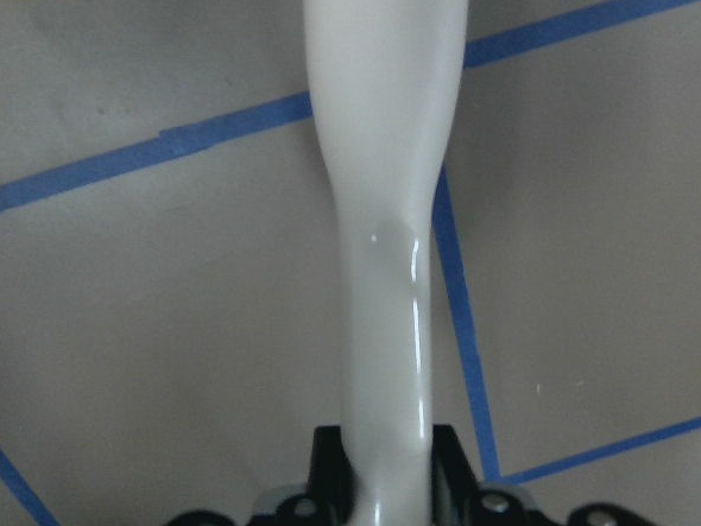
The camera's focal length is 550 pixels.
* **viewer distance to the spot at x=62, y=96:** 19.9 centimetres
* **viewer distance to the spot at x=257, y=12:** 19.7 centimetres
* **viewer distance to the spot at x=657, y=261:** 27.6 centimetres
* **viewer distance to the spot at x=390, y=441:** 13.8 centimetres
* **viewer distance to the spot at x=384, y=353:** 13.6 centimetres
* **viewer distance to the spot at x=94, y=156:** 21.0 centimetres
